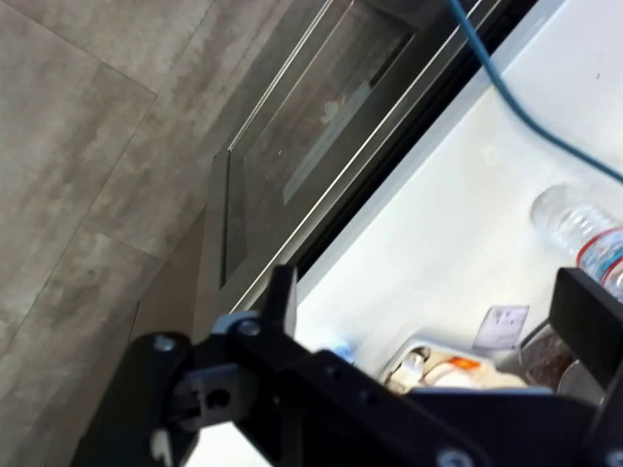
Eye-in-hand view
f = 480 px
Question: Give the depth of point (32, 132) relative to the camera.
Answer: Around 128.3 centimeters.

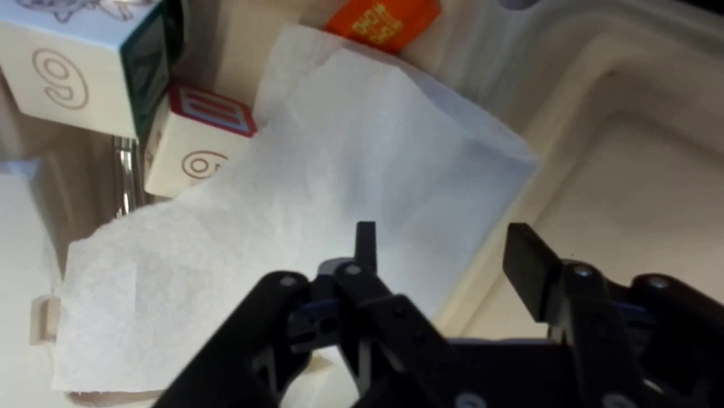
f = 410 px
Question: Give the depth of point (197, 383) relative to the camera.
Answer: Around 8.0 centimeters.

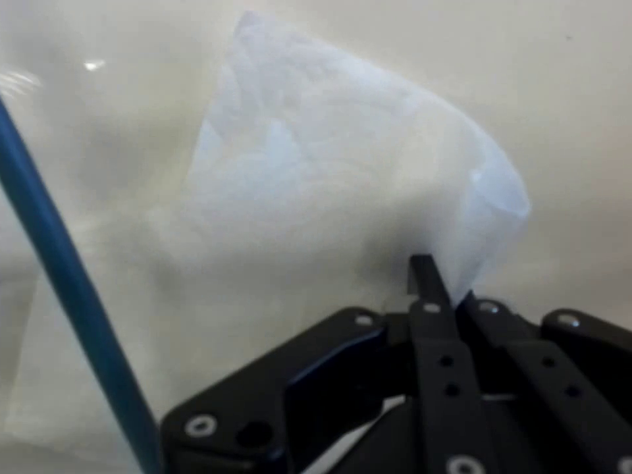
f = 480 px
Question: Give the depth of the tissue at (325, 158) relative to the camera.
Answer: Around 15.3 centimeters.

